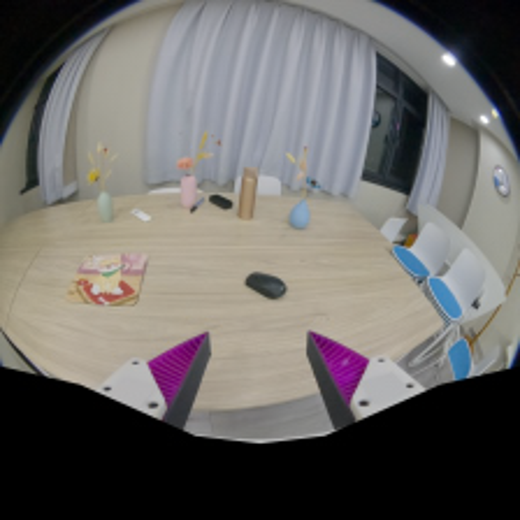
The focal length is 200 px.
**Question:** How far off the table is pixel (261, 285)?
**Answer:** 25 millimeters

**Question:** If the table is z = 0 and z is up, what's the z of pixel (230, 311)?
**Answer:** 0 millimeters

